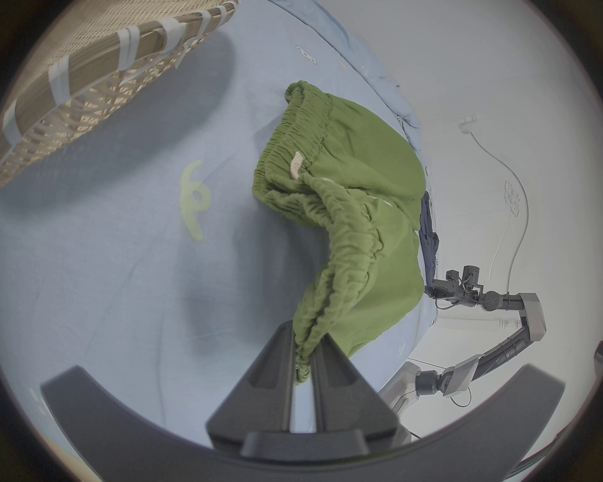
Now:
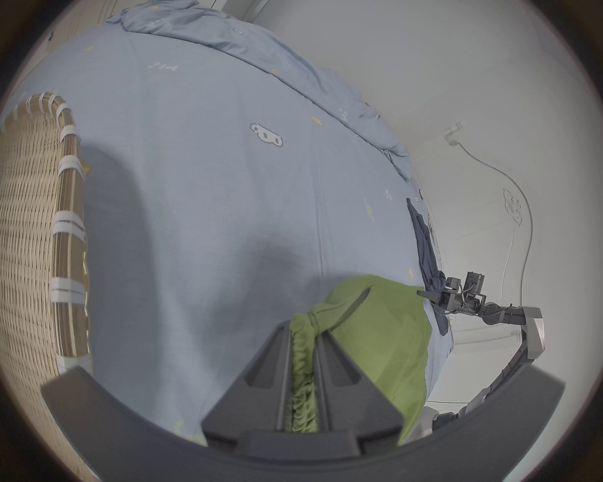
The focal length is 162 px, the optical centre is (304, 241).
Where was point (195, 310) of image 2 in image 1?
[249, 99]
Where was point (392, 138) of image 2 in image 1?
[407, 107]
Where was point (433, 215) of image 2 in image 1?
[434, 192]
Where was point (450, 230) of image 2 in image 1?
[449, 208]
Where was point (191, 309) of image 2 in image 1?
[247, 97]
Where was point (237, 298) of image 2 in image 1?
[279, 110]
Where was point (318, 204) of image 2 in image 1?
hidden
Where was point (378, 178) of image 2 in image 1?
hidden
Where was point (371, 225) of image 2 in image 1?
hidden
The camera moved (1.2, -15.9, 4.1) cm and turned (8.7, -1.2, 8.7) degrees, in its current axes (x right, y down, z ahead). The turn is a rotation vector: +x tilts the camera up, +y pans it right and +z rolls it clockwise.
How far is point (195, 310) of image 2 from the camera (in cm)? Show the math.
In image 1: (249, 99)
Lens distortion: too large to triangulate
Estimated depth: about 10.0 cm
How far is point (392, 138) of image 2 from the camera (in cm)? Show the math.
In image 1: (407, 107)
Lens distortion: too large to triangulate
Estimated depth: about 61.7 cm
